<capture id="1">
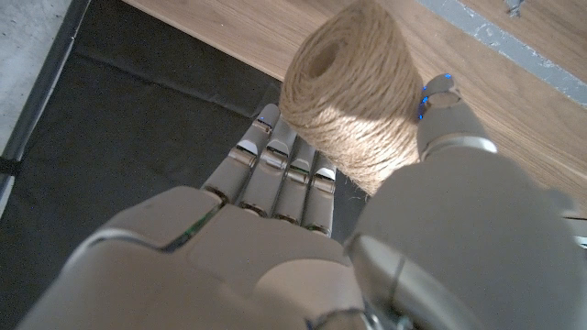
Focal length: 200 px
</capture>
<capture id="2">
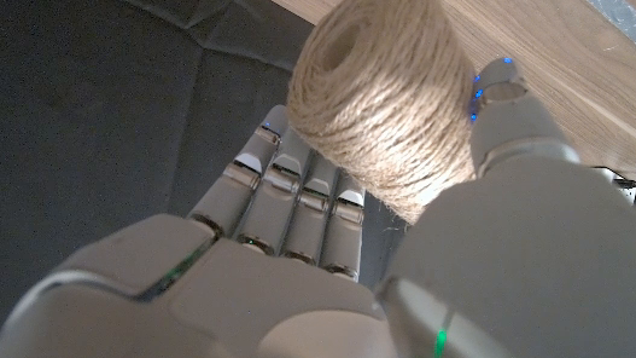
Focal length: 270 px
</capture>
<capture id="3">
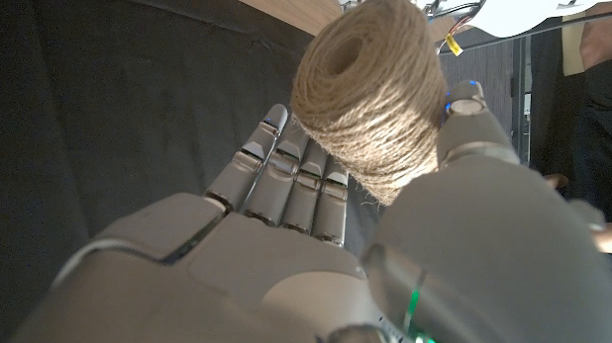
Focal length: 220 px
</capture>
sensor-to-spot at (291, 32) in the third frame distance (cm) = 64
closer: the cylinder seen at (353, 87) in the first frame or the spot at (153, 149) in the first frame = cylinder seen at (353, 87) in the first frame
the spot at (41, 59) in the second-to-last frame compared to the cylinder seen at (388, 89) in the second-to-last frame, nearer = cylinder seen at (388, 89) in the second-to-last frame
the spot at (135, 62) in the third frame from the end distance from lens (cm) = 39
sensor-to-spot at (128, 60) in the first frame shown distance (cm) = 39
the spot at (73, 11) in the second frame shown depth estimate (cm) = 38
